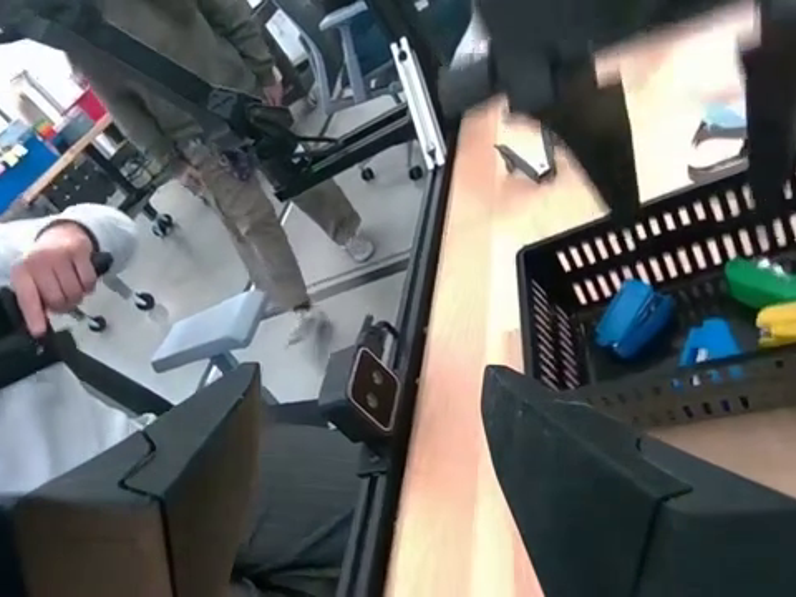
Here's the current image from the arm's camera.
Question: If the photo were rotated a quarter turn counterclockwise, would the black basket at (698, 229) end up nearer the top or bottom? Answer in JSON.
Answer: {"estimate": "top"}

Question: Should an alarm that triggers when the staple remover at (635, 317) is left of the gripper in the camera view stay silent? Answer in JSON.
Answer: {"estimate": "yes"}

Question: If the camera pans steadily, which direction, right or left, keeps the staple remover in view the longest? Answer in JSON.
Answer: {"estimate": "right"}

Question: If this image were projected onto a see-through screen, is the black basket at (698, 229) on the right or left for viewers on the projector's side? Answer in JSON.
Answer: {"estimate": "right"}

